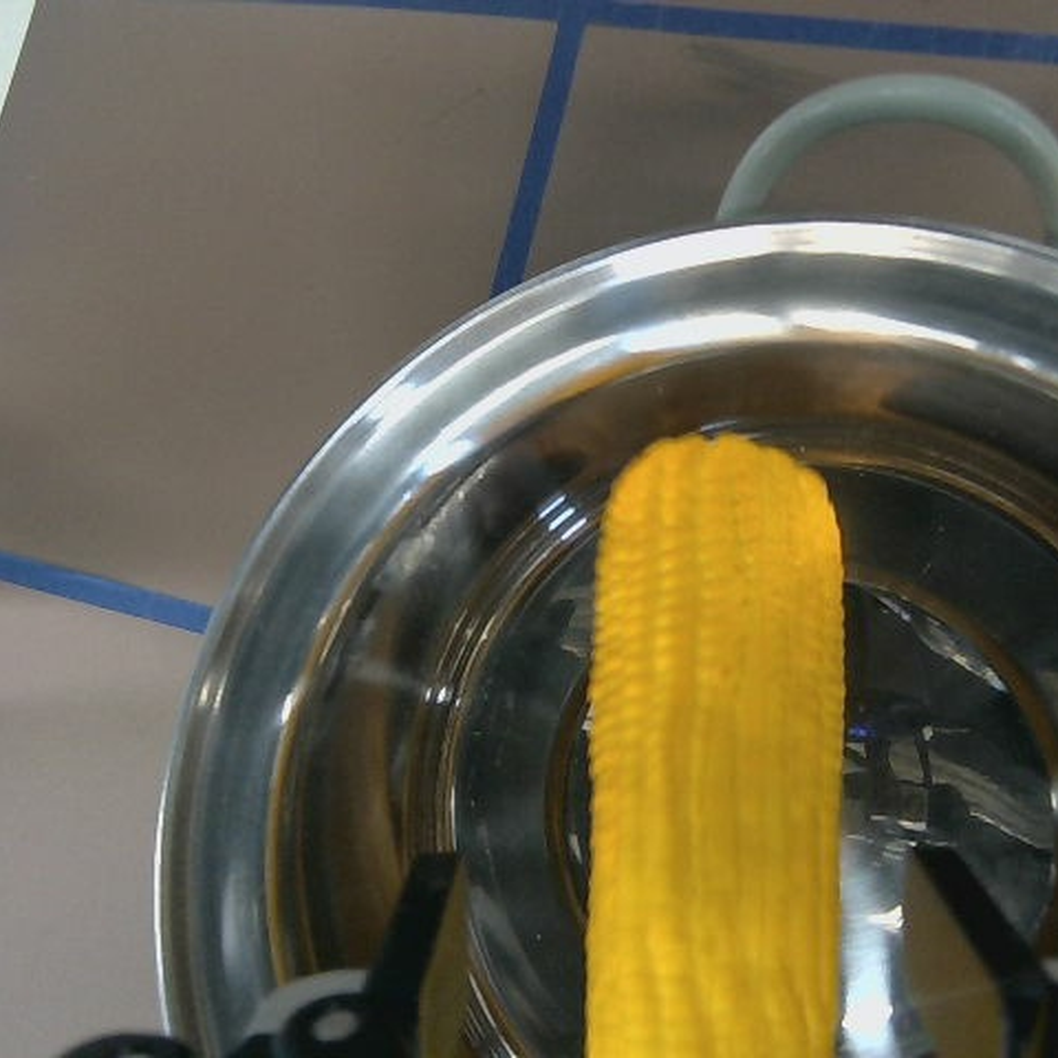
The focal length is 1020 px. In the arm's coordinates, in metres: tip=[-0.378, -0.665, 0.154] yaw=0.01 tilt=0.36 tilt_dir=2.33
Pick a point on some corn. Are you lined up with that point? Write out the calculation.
Corn: pixel (719, 571)
Where the gripper would land: (715, 859)
Gap right in the picture ≈ 0.001 m
Gap up in the picture ≈ 0.057 m
Picture right, in the arm's axes = (cos(yaw), sin(yaw)) = (cos(0.01), sin(0.01)) = (1.000, 0.010)
Picture up, in the arm's axes = (-sin(yaw), cos(yaw)) = (-0.010, 1.000)
Move = gap right * picture right + gap up * picture up = 0.001 * (1.000, 0.010) + 0.057 * (-0.010, 1.000) = (0.000, 0.057) m
New position = tip + move = (-0.378, -0.665) + (0.000, 0.057) = (-0.378, -0.608) m
Length of the move = sqrt(0.000^2 + 0.057^2) = 0.057 m
Lined up (within 0.02 m)? 0.057 >= 0.02, so no
